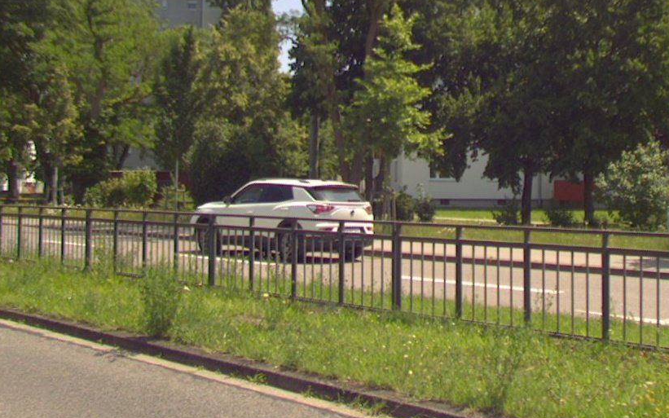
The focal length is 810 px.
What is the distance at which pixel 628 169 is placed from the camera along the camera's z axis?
76.1 ft

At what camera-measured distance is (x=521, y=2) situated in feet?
93.9

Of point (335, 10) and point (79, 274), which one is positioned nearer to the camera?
point (79, 274)

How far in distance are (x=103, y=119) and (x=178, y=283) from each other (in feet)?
122

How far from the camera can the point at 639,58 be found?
2589cm

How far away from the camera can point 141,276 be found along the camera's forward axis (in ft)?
35.0

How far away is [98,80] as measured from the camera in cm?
4473

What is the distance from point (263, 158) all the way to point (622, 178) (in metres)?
15.4

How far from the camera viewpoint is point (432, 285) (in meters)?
12.3

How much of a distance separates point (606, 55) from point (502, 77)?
496cm

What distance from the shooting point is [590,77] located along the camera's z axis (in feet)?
83.5

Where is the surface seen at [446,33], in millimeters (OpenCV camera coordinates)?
(4404, -6666, 31202)

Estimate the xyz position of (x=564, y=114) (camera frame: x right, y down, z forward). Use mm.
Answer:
(7466, -2962, 25847)

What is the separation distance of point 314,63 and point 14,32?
2169 cm

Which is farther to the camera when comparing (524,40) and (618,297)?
(524,40)

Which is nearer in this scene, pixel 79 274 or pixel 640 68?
pixel 79 274

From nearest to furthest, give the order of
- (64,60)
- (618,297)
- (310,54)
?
(618,297) < (310,54) < (64,60)

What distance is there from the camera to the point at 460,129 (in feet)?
91.3

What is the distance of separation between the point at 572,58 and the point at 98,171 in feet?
90.1

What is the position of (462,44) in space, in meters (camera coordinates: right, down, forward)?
(4.69, -5.82, 29.15)

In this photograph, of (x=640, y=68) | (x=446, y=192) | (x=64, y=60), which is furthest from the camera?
(x=446, y=192)

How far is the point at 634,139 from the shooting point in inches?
1001

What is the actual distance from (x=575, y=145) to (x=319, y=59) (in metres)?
9.30
